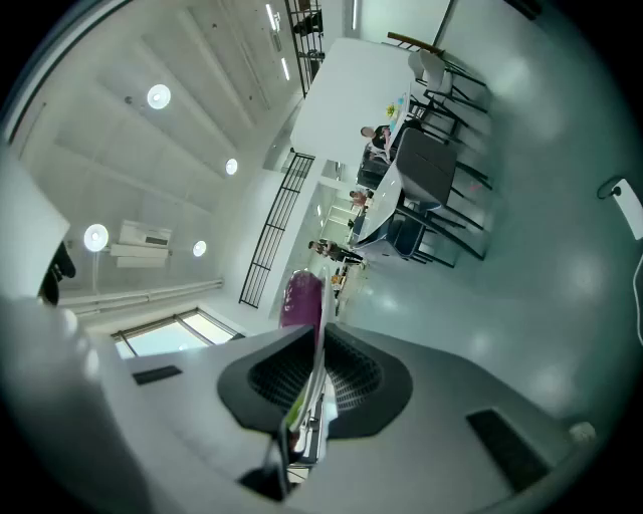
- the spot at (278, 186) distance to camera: 18 ft.
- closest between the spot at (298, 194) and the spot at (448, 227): The spot at (448, 227).
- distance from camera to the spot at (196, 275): 17 ft.
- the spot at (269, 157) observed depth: 19 ft.
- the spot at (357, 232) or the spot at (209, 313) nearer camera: The spot at (357, 232).
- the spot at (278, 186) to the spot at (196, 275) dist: 16 ft.
